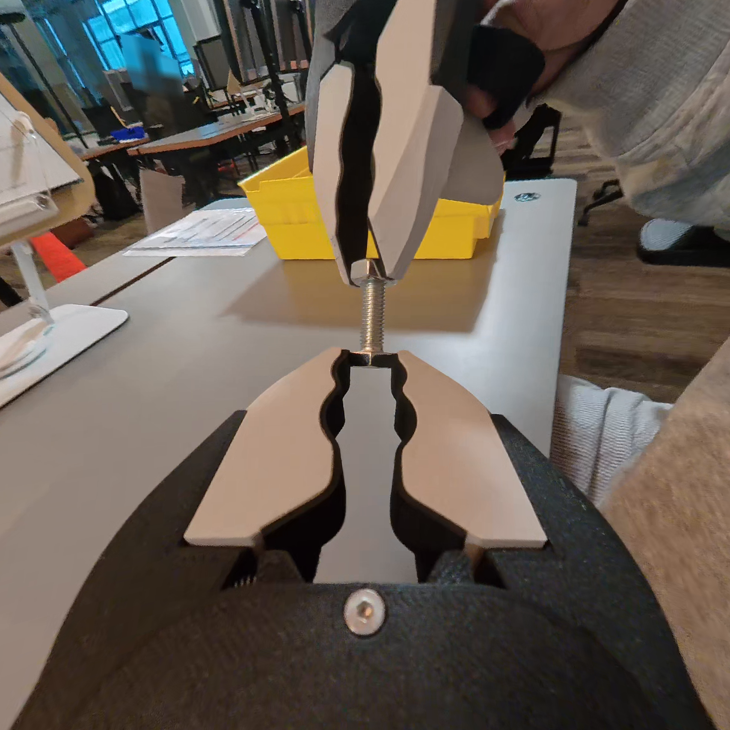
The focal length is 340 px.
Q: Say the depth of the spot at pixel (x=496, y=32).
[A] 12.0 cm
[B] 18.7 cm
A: A
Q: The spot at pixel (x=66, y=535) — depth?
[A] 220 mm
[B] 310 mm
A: A
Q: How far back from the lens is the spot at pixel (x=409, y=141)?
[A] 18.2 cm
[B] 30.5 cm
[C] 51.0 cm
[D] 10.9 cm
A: D
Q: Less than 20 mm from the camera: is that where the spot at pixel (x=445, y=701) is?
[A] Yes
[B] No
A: B
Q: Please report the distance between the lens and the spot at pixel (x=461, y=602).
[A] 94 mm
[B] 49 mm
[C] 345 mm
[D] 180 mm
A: B
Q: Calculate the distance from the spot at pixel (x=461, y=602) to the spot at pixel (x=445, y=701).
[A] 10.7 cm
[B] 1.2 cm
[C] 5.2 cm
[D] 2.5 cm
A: B
